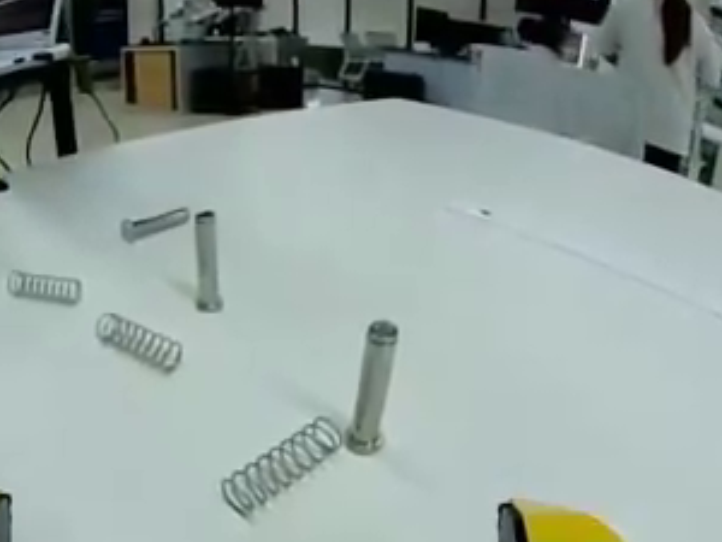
Prompt: Does the spot at (393, 27) lie farther from the camera than the spot at (66, 391)?
A: Yes B: No
Response: A: Yes

Prompt: I need to know if the spot at (297, 160) is closer than 43 in to the camera.
A: Yes B: No
Response: A: Yes

Prompt: How far is the spot at (292, 396) from me, looking through this camera?
A: 9.1 in B: 13.9 in
Response: A: 9.1 in

Prompt: Which of the spot at (475, 319) and the spot at (13, 442) is the camera farther from?
A: the spot at (13, 442) B: the spot at (475, 319)
Response: B: the spot at (475, 319)

Prompt: Is the camera more than 4 in away from the spot at (369, 422)?
A: No B: Yes
Response: B: Yes

Prompt: Let me check the distance from the spot at (66, 391) to the spot at (393, 27).
A: 410.2 in B: 675.2 in C: 249.2 in D: 151.4 in
Response: C: 249.2 in

Prompt: How far is the spot at (292, 396) from the spot at (475, 319)?
A: 3.0 in B: 5.2 in
Response: B: 5.2 in

